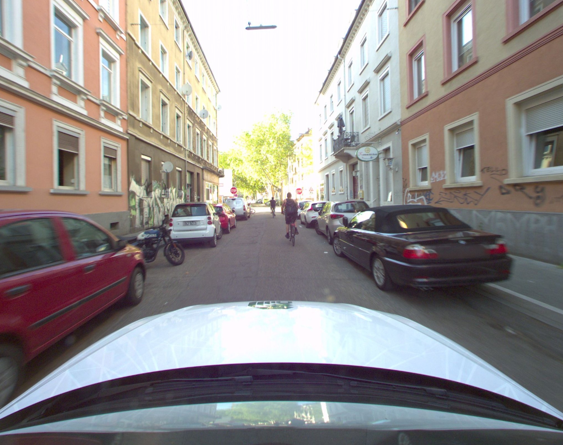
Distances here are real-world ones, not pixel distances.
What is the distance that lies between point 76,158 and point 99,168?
0.99m

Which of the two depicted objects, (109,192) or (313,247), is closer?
(313,247)

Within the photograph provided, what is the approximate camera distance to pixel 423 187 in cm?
1012

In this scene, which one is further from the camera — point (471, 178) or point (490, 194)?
point (471, 178)

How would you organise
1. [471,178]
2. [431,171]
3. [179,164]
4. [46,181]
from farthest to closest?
1. [179,164]
2. [431,171]
3. [471,178]
4. [46,181]

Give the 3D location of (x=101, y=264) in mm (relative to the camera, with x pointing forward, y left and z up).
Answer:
(3138, 2142, -484)

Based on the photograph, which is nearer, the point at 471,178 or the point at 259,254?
the point at 259,254

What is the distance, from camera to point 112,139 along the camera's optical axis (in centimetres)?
1006

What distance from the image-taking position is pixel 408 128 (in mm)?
10931

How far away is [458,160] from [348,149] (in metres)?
8.77

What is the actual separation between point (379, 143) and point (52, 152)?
13497mm

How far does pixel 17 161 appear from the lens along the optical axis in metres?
6.18

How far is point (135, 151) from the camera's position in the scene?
466 inches

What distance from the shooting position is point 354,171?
16.7 m

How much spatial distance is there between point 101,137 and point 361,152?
1155cm

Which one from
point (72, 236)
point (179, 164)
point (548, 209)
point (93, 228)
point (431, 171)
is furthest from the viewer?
point (179, 164)

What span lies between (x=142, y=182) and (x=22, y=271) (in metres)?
12.3

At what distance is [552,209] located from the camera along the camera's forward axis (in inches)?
227

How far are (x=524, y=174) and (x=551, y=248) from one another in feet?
5.90

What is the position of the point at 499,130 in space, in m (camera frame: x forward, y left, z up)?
(6.78, -5.34, 2.24)

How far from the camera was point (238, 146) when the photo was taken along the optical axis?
61.3 metres

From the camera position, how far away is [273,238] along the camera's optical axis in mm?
10534

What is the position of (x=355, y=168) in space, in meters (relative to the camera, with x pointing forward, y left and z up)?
(16.79, -4.56, 3.32)
